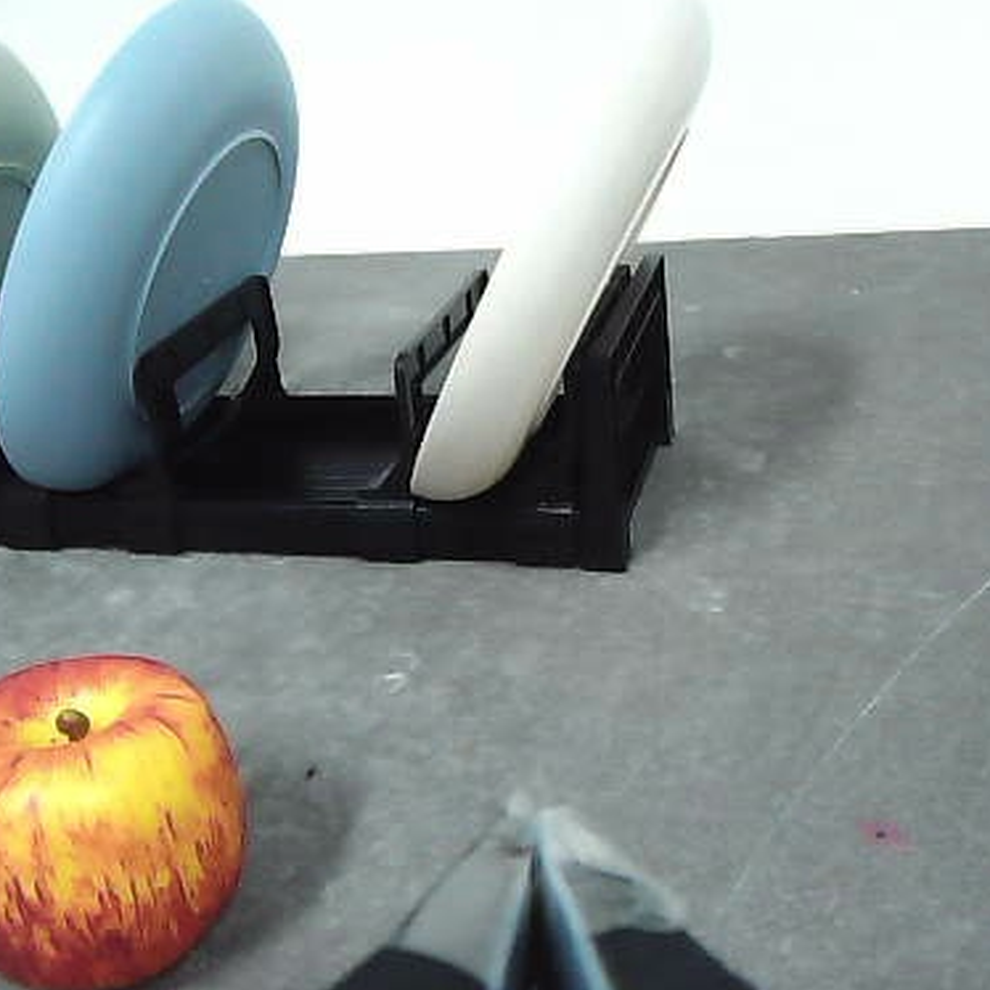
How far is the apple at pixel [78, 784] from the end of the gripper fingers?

15.2 centimeters

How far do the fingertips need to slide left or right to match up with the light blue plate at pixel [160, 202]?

left 12.3 centimeters

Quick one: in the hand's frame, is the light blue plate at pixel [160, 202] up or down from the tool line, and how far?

up 5.4 centimeters

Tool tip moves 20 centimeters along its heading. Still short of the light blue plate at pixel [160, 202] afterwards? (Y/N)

Y

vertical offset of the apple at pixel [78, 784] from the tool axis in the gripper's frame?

down 5.3 centimeters

